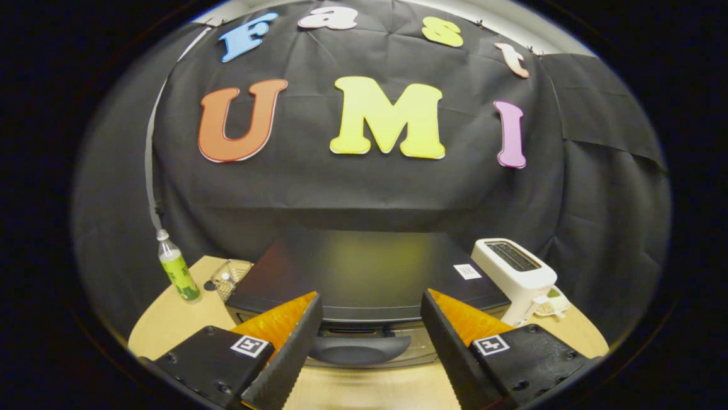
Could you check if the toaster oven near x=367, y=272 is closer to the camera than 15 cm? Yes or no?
No
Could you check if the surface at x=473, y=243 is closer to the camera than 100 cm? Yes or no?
Yes
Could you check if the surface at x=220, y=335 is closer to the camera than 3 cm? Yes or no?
No
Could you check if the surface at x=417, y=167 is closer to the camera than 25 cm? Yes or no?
No
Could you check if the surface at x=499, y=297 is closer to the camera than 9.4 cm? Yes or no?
No
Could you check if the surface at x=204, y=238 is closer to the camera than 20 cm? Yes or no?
No
